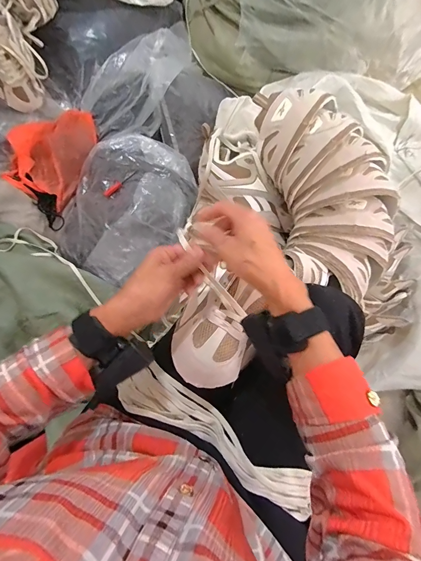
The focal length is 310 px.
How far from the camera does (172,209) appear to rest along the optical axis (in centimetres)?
74.8

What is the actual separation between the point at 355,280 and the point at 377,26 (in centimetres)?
69.8

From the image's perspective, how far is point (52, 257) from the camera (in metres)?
0.714

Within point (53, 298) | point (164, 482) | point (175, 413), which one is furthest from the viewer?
point (53, 298)

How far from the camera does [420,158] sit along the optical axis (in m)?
0.803

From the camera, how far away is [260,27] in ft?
2.644

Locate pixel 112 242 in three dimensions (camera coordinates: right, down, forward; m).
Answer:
(-0.214, -0.084, 0.689)

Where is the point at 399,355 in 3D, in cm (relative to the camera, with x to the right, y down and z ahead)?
(42.4, 16.7, 70.2)

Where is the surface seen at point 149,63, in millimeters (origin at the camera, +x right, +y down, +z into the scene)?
(-171, -610, 884)

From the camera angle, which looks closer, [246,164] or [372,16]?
[246,164]

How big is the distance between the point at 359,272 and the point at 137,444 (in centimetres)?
40.4

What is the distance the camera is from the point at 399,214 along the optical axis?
809 mm

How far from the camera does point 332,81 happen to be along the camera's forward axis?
760 millimetres

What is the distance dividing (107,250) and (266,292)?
0.495 m

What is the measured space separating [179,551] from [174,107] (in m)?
0.876

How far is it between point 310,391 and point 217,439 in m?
0.199

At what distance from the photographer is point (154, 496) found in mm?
248

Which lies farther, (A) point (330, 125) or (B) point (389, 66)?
(B) point (389, 66)

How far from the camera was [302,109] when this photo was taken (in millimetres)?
472

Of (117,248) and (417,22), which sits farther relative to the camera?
(417,22)

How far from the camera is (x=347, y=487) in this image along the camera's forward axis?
0.239m

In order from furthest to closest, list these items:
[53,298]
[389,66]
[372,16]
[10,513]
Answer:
[389,66] > [372,16] > [53,298] > [10,513]

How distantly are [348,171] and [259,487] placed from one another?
0.450 m
